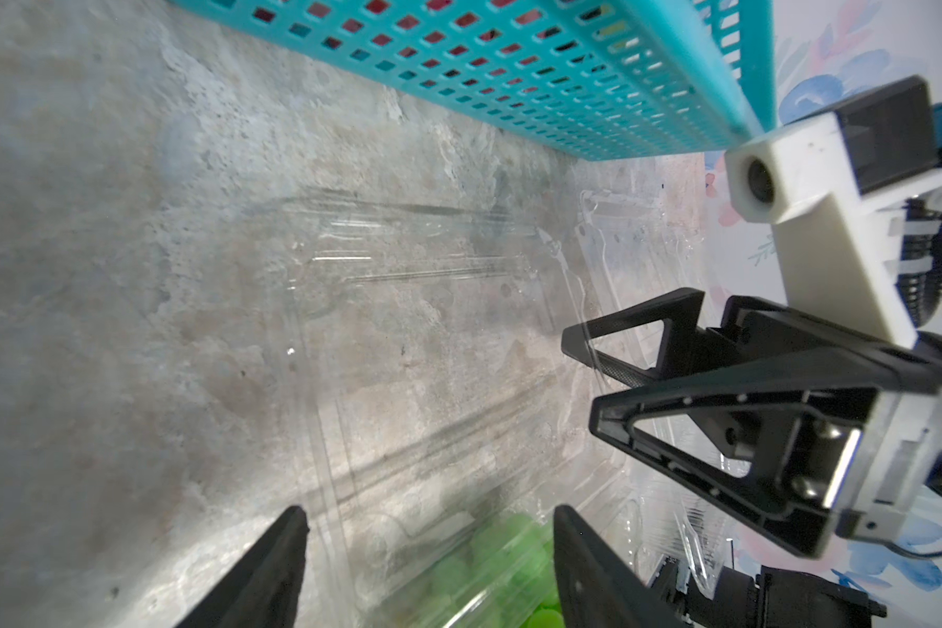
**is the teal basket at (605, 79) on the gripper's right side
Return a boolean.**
True

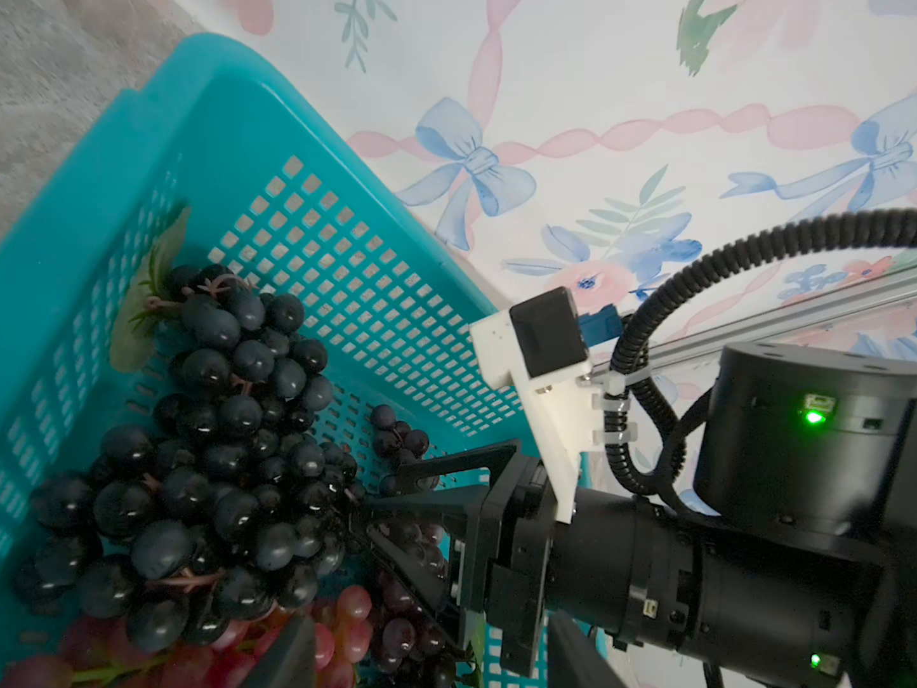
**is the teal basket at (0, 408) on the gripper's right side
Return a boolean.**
False

